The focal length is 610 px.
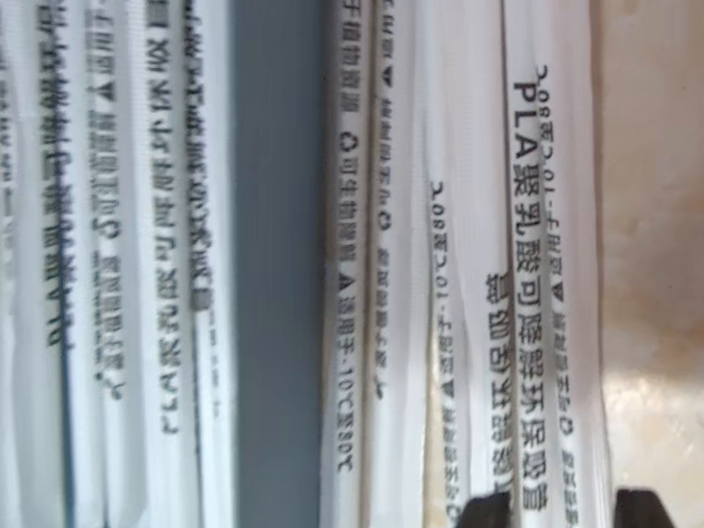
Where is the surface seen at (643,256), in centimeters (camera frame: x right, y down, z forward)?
(6.2, -0.1, 12.0)

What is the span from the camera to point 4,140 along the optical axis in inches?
6.57

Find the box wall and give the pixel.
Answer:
(278, 135)

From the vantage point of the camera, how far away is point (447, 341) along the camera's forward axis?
141 millimetres

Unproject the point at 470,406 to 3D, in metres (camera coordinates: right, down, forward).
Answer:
(0.029, 0.031, 0.144)

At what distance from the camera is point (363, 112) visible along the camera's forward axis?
0.448ft

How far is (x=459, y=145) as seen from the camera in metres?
0.13

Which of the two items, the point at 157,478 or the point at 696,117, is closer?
the point at 696,117

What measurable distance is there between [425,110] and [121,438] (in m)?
0.10

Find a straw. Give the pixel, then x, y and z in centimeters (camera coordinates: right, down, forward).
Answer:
[546, 226], at (4.2, -0.7, 12.7)

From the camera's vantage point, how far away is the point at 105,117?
155 mm

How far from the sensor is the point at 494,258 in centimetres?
13.3

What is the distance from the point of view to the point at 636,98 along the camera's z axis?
11.3 cm

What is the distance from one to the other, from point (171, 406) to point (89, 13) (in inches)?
3.28

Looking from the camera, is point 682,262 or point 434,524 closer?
point 682,262

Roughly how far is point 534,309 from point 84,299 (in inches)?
4.15

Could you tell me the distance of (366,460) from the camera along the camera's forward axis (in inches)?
6.24

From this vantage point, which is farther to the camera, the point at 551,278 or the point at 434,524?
the point at 434,524

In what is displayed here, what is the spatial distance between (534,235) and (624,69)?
0.126ft
